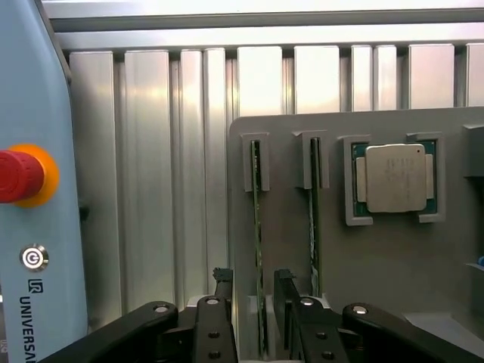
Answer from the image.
straight-line distance the red button at (23, 175) to the square silver processor chip at (395, 166):
22 cm
width (the square silver processor chip):
4 cm
front-most of the red button, the square silver processor chip:
the red button
